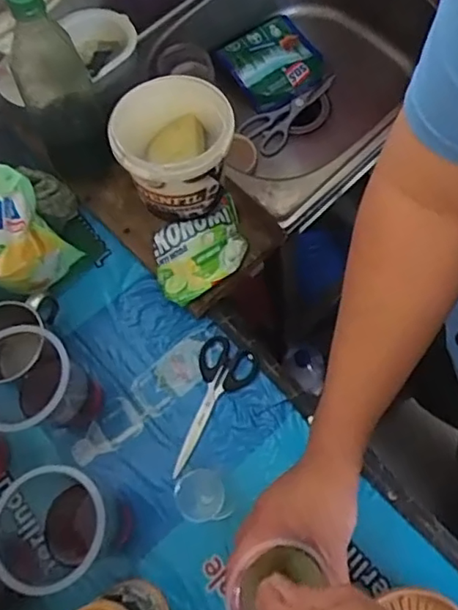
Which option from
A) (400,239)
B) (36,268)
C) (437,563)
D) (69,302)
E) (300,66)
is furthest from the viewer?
(300,66)

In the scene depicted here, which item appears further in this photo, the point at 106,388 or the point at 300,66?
the point at 300,66

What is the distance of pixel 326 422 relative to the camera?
1.504 feet

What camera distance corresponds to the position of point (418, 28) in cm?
89.2

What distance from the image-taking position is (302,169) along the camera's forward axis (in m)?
0.914

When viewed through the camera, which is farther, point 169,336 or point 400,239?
point 169,336

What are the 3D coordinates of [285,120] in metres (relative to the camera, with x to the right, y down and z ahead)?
(0.094, -0.309, 0.931)

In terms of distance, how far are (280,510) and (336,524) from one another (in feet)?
0.154

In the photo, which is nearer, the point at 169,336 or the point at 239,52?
the point at 169,336

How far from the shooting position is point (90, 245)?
2.366 ft

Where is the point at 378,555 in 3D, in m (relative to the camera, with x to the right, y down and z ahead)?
(0.148, 0.244, 0.588)

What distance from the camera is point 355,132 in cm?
93.6

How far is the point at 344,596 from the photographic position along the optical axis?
403mm

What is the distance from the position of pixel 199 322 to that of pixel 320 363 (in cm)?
53.1

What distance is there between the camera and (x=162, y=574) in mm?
605

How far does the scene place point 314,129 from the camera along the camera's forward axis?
93.5 centimetres

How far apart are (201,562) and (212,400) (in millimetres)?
155

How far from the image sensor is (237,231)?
67.3cm

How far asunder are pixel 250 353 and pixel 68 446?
22.0 cm

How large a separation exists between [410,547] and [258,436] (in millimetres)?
184

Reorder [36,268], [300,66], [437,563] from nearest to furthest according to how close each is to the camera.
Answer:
[437,563] → [36,268] → [300,66]

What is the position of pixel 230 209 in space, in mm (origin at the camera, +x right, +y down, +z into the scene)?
(2, -119, 704)

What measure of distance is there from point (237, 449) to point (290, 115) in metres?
0.566
